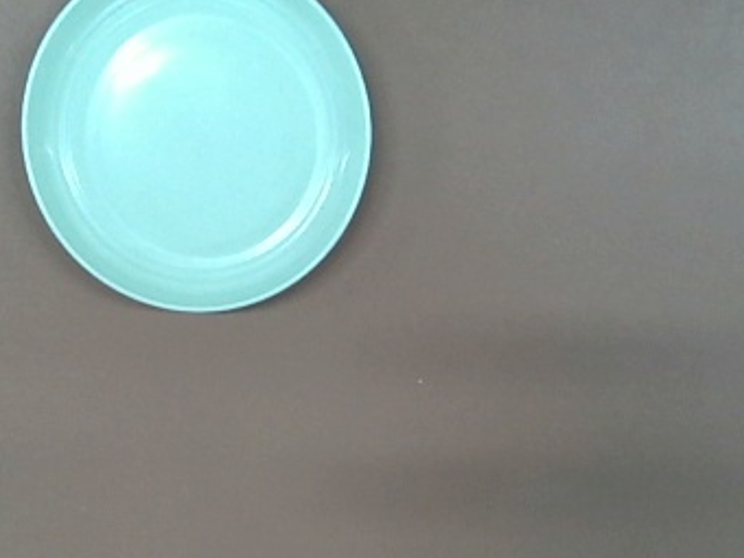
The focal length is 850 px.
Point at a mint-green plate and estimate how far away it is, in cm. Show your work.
Location: (198, 132)
Opposite edges: (68, 3), (322, 257)
Size in pixels = sqrt((322 - 68)^2 + (257 - 3)^2) = 359 px
Actual size ≈ 20.0 cm
Depth = focal length * actual size / size in pixels = 850 * 20.0 / 359 = 47.4 cm
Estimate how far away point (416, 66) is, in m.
0.496
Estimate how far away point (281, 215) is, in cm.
51.2
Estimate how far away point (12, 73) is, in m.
0.496
